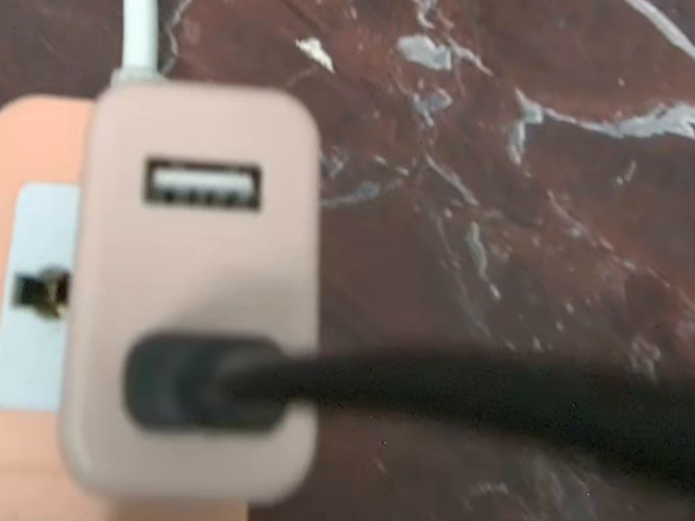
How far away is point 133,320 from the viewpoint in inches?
2.70

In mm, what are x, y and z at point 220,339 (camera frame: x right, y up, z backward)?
(-13, -7, -68)

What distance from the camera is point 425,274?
158 millimetres

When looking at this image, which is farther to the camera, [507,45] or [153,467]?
[507,45]

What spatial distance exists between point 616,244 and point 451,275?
0.130 ft

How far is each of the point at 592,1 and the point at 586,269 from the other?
0.06 m

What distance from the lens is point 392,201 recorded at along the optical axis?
158mm

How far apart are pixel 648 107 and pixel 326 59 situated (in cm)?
7.8

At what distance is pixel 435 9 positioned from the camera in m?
0.17

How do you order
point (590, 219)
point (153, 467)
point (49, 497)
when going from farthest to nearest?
point (590, 219) > point (49, 497) > point (153, 467)

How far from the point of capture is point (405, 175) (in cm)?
16.0

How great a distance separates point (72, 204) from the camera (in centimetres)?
11.1

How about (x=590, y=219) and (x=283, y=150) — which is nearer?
(x=283, y=150)

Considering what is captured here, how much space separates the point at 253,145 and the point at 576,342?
0.11 m

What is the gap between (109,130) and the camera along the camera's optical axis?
2.78 inches

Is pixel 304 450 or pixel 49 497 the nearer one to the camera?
pixel 304 450

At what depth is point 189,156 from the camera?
7.2cm

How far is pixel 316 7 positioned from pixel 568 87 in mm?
62

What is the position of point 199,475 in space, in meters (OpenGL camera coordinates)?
(-0.015, -0.019, -0.069)

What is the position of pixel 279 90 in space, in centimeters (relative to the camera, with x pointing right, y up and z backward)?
(-1.6, 3.6, -15.5)

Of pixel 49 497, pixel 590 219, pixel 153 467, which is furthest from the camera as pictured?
pixel 590 219

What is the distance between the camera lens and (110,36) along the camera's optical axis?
146 millimetres
